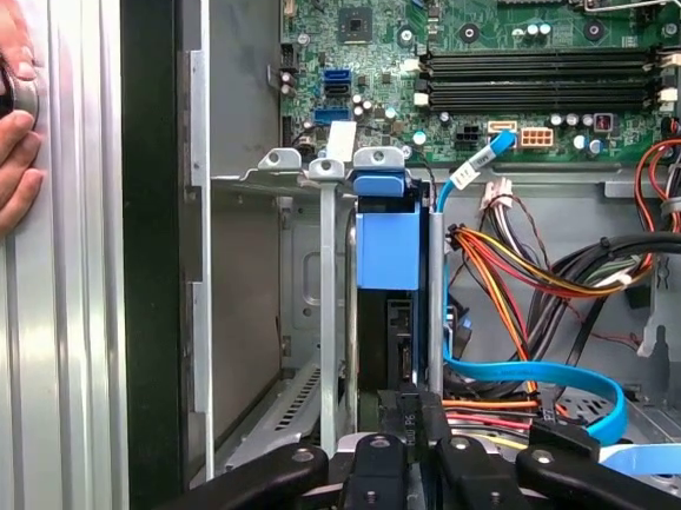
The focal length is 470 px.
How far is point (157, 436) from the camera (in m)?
0.151
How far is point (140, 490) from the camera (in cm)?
15.2
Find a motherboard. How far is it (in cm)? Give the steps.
Pixel: (438, 45)
Opposite edges: (282, 54), (669, 54)
Size in pixels = 669 − 282 = 387 px
Physical size ≈ 22.9 cm
Distance = focal length × physical size ÷ size in pixels = 470 × 22.9 ÷ 387 = 27.8 cm
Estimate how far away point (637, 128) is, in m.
0.279
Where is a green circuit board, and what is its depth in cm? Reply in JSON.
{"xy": [375, 51], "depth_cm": 29.3}
